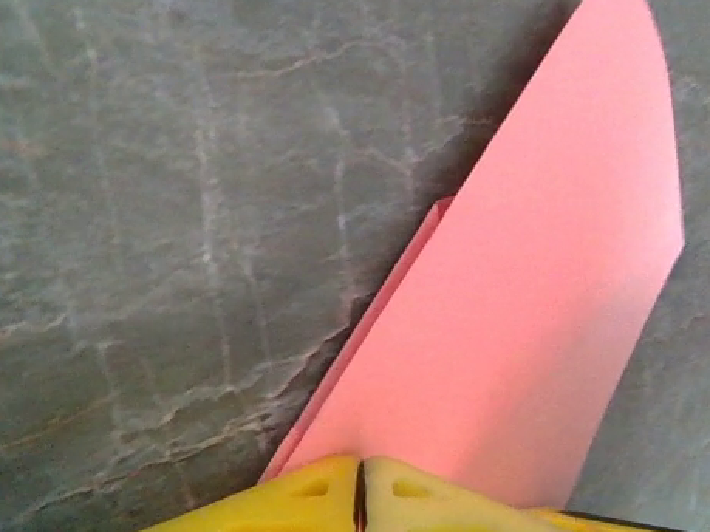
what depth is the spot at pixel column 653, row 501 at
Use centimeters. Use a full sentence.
The spot at pixel column 653, row 501 appears at a camera distance of 19.9 cm.
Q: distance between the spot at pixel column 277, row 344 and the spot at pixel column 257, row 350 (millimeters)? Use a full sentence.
The real-world distance between the spot at pixel column 277, row 344 and the spot at pixel column 257, row 350 is approximately 3 mm.
